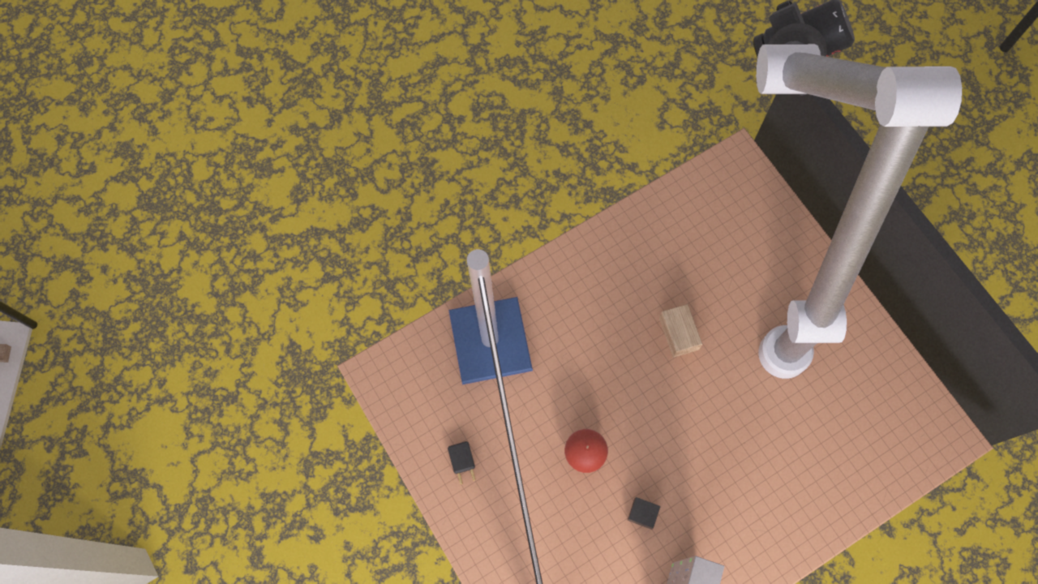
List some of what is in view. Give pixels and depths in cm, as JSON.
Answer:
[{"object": "charger", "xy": [461, 459], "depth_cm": 136.2}]

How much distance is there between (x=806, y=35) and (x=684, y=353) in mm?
486

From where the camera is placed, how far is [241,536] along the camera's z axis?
221.5 centimetres

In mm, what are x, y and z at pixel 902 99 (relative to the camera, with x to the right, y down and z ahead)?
(362, -182, 896)

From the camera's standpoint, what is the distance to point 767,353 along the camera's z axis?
4.540 feet

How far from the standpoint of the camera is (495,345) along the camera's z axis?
1.180 m

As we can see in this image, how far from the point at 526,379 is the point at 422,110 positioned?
1.331m

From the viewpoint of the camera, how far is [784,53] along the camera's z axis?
43.24 inches

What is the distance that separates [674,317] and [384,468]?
108.7cm

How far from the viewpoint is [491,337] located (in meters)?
1.147

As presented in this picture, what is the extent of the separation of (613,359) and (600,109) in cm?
128.0

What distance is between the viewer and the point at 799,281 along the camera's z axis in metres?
1.455

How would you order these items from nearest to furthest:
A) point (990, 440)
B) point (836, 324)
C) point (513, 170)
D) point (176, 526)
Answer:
point (836, 324) < point (990, 440) < point (176, 526) < point (513, 170)

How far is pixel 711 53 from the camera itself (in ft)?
8.539

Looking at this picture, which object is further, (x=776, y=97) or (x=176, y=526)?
(x=176, y=526)

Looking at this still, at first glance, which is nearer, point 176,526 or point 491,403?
point 491,403

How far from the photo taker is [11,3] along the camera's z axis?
2.682m

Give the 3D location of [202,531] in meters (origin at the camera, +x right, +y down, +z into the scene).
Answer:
(-0.740, 0.560, 2.219)
